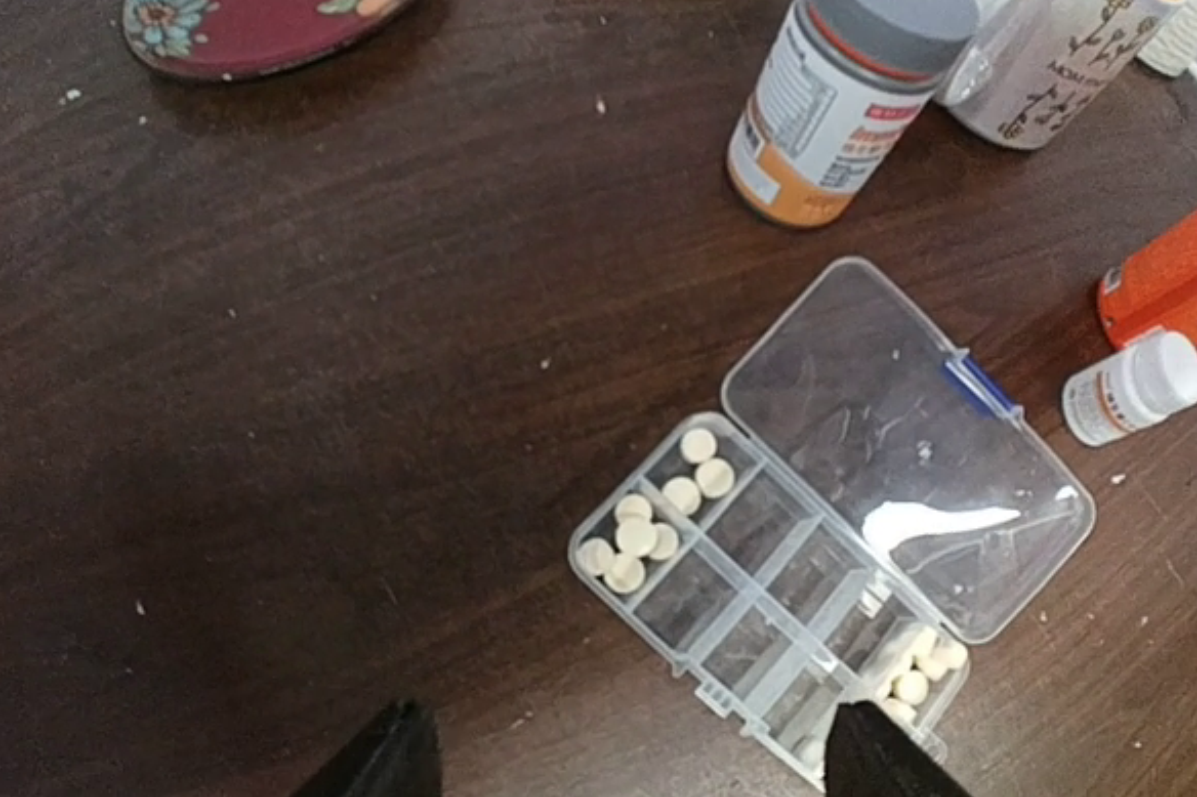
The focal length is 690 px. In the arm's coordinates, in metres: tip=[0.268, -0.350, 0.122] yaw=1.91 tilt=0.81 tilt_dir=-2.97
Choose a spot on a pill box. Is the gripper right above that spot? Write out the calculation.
Pill box: pixel (898, 500)
Going straight down, the gripper lands at: (573, 688)
Offset right in the image ≈ 0.111 m
Offset up in the image ≈ 0.060 m
Image right, in the arm's axes = (cos(yaw), sin(yaw)) = (cos(1.91), sin(1.91)) = (-0.333, 0.943)
Image up, in the arm's axes = (-sin(yaw), cos(yaw)) = (-0.943, -0.333)
Move = offset right · image right + offset up · image up = 0.111 · (-0.333, 0.943) + 0.060 · (-0.943, -0.333) = (-0.094, 0.085) m
Goal = tip + move = (0.268, -0.350) + (-0.094, 0.085) = (0.174, -0.265) m
Distance to move = √((-0.094)² + 0.085²) = 0.127 m
Lined up (within 0.02 m)? 0.127 ≥ 0.02, so no
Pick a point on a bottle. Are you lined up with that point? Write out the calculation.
Bottle: pixel (1152, 378)
Going straight down, the gripper lands at: (573, 688)
Offset right in the image ≈ 0.204 m
Offset up in the image ≈ 0.092 m
Image right, in the arm's axes = (cos(yaw), sin(yaw)) = (cos(1.91), sin(1.91)) = (-0.333, 0.943)
Image up, in the arm's axes = (-sin(yaw), cos(yaw)) = (-0.943, -0.333)
Move = offset right · image right + offset up · image up = 0.204 · (-0.333, 0.943) + 0.092 · (-0.943, -0.333) = (-0.155, 0.162) m
Goal = tip + move = (0.268, -0.350) + (-0.155, 0.162) = (0.113, -0.188) m
Distance to move = √((-0.155)² + 0.162²) = 0.224 m
Lined up (within 0.02 m)? 0.224 ≥ 0.02, so no
